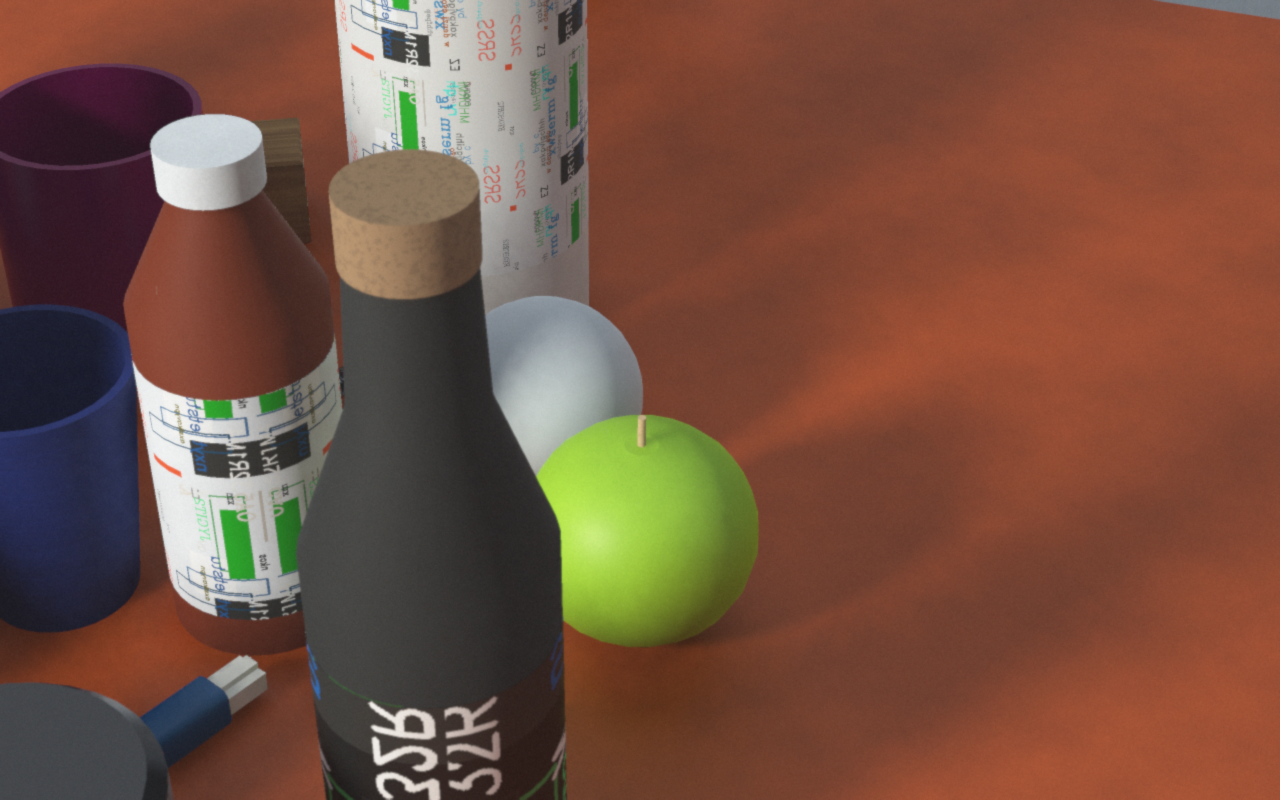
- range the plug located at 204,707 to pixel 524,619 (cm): 18.0
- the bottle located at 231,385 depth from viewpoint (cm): 56.4
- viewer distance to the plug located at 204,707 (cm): 58.9
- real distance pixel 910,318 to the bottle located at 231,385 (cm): 30.7
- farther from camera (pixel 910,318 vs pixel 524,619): pixel 910,318
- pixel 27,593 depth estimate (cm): 62.0
